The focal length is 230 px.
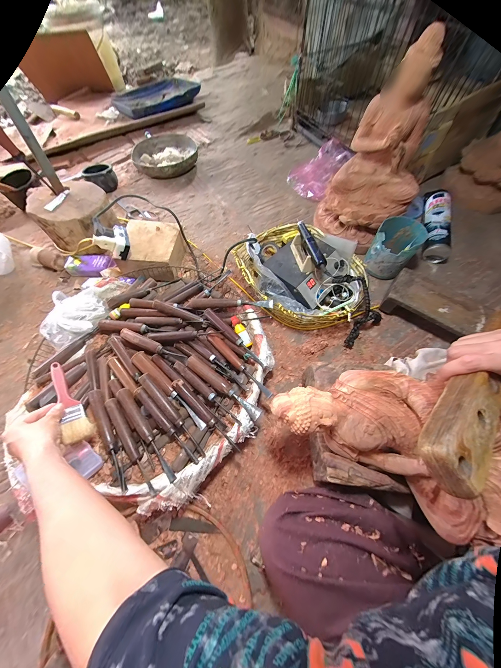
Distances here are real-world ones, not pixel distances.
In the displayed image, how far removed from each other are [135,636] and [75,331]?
510 millimetres

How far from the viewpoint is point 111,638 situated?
0.159m

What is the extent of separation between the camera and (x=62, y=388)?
1.380ft

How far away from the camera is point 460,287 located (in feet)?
2.118

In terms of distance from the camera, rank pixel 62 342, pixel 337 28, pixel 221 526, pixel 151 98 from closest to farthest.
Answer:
1. pixel 221 526
2. pixel 62 342
3. pixel 337 28
4. pixel 151 98

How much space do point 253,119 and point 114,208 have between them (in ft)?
2.320

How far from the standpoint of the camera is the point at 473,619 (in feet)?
0.530

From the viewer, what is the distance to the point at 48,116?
1.041 meters

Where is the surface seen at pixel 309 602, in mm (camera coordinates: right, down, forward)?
(74, 339, 291)

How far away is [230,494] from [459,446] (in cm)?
39.3

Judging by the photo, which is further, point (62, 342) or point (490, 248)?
point (490, 248)

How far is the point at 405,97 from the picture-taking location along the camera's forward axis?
0.486 meters

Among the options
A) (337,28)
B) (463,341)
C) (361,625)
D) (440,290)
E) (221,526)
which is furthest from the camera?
(337,28)

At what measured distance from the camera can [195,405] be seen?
419mm

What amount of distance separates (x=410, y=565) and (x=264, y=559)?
19.2 cm

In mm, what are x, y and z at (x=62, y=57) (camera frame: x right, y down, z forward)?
(-815, -1199, 998)

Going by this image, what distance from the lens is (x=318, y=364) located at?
44.3 cm

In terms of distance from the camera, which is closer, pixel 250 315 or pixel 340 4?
pixel 250 315

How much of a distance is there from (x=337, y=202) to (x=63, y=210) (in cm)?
72.9

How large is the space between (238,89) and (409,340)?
1.394 metres

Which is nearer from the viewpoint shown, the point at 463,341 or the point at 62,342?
the point at 463,341

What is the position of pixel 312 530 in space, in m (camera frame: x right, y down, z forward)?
(0.087, 0.276, 0.323)

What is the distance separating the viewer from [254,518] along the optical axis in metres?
0.417
